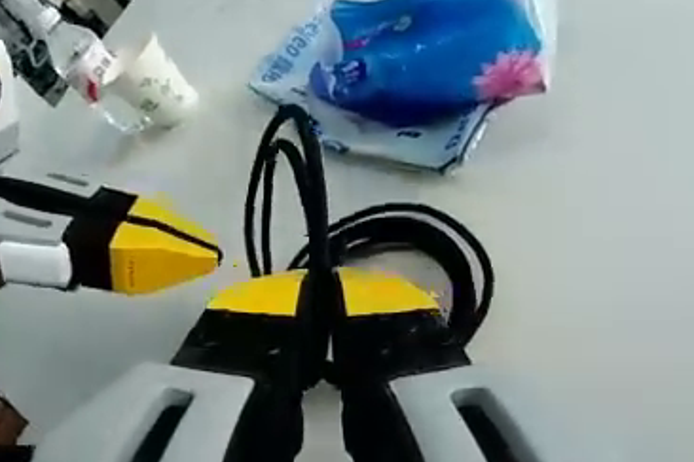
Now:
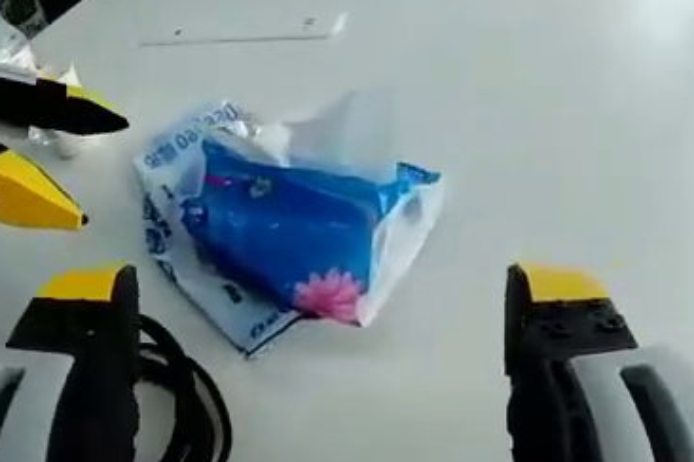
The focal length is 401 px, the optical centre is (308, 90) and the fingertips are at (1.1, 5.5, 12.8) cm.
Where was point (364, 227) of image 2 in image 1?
[515, 0]
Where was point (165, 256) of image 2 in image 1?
[326, 136]
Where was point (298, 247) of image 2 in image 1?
[463, 46]
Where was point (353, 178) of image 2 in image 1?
out of view
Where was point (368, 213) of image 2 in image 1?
out of view
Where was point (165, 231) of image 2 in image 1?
[313, 122]
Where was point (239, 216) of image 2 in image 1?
[395, 51]
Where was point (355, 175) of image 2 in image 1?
out of view
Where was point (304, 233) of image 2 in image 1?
[463, 33]
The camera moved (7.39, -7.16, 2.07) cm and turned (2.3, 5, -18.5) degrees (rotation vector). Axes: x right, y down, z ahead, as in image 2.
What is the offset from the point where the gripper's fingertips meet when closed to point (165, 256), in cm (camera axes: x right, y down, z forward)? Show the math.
In image 1: (326, 136)
Lens distortion: too large to triangulate
Estimated depth ~ 24.1 cm
Right of the camera ~ -9.6 cm
Down from the camera ~ 11.2 cm
Offset = (right, down, depth) - fingertips = (-9.6, 11.2, 24.1) - (1.1, 5.5, 12.8) = (-10.7, 5.7, 11.3) cm
Is that point where the fingertips would close? no
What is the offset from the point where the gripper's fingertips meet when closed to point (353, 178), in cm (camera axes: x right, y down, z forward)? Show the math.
In image 1: out of view, so can't triangulate
Estimated depth ~ 18.3 cm
Right of the camera = (x - centre x) * depth / focal length = (353 - 308) * 18.3 / 401 = 2.1 cm
Down from the camera = (y - centre y) * depth / focal length = (178 - 90) * 18.3 / 401 = 4.0 cm
Offset = (right, down, depth) - fingertips = (2.1, 4.0, 18.3) - (1.1, 5.5, 12.8) = (1.0, -1.5, 5.5) cm
Is that point where the fingertips would close? no
